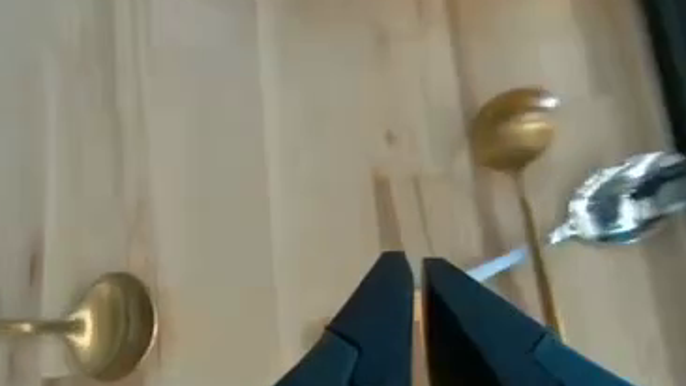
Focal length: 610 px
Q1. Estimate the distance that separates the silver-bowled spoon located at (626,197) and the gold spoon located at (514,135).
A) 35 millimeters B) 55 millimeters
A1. B) 55 millimeters

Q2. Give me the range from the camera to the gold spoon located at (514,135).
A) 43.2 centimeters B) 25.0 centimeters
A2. B) 25.0 centimeters

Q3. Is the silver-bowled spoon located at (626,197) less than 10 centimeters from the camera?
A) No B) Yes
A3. A) No

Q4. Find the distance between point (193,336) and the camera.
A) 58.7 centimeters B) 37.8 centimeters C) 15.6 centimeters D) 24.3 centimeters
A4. D) 24.3 centimeters

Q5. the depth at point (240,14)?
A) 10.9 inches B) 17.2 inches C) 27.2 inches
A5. A) 10.9 inches

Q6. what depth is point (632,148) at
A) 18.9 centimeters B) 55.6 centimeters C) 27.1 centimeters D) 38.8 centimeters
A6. C) 27.1 centimeters

